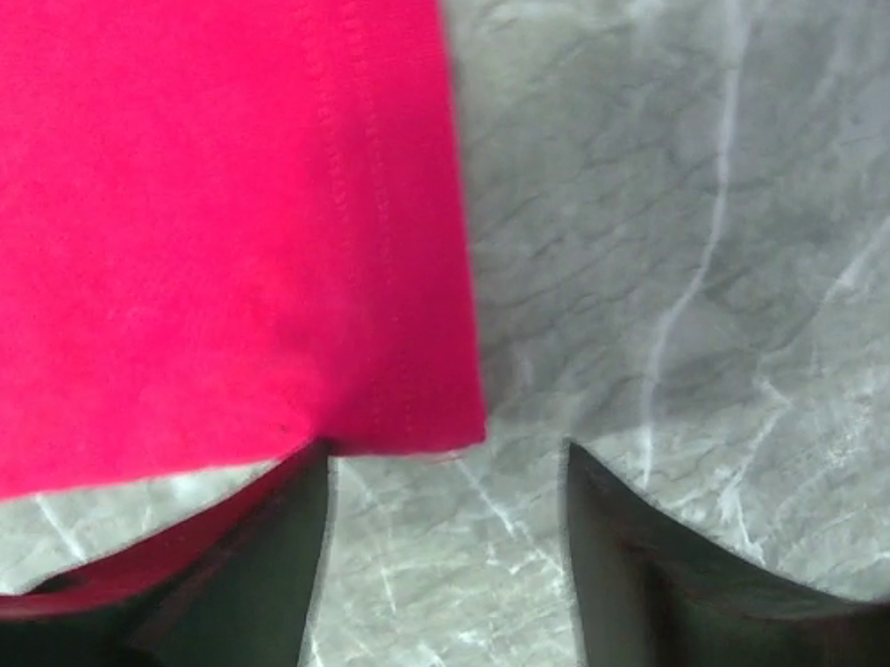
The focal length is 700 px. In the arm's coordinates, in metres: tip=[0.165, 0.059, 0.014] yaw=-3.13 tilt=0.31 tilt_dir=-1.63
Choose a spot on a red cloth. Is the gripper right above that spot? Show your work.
Red cloth: at (177, 253)
Where the gripper would land: (445, 439)
Error right in the picture ≈ -0.048 m
Error up in the picture ≈ 0.046 m
Picture right, in the arm's axes = (cos(yaw), sin(yaw)) = (cos(-3.13), sin(-3.13)) = (-1.000, -0.012)
Picture up, in the arm's axes = (-sin(yaw), cos(yaw)) = (0.012, -1.000)
Move = error right × picture right + error up × picture up = -0.048 × (-1.000, -0.012) + 0.046 × (0.012, -1.000) = (0.049, -0.045) m
Goal = tip + move = (0.165, 0.059) + (0.049, -0.045) = (0.214, 0.014) m
Length of the move = √(0.049² + (-0.045)²) = 0.067 m
Lined up (within 0.02 m)? 0.067 ≥ 0.02, so no
